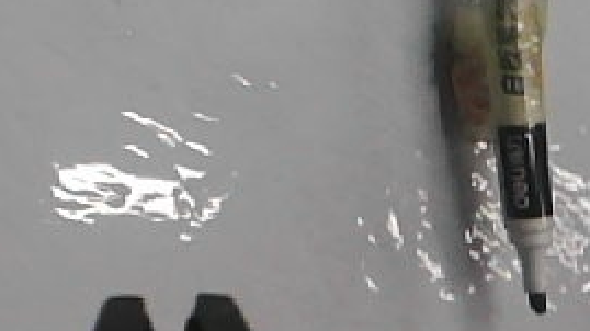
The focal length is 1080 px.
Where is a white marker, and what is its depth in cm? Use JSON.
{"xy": [512, 3], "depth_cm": 31.1}
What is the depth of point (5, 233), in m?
0.294
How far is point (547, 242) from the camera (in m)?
0.315
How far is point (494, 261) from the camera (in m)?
0.342
